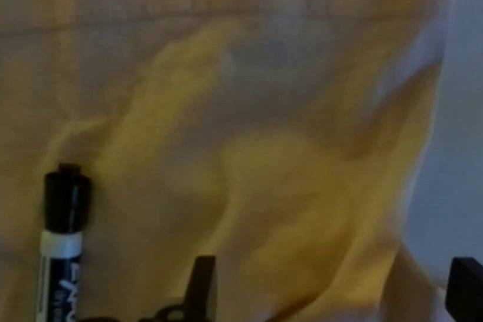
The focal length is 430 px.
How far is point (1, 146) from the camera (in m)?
0.19
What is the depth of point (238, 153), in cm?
18.0
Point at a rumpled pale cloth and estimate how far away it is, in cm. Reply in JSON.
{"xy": [202, 167], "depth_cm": 18.3}
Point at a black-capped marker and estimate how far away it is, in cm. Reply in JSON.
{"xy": [59, 273], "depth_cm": 19.4}
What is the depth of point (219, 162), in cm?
18.2
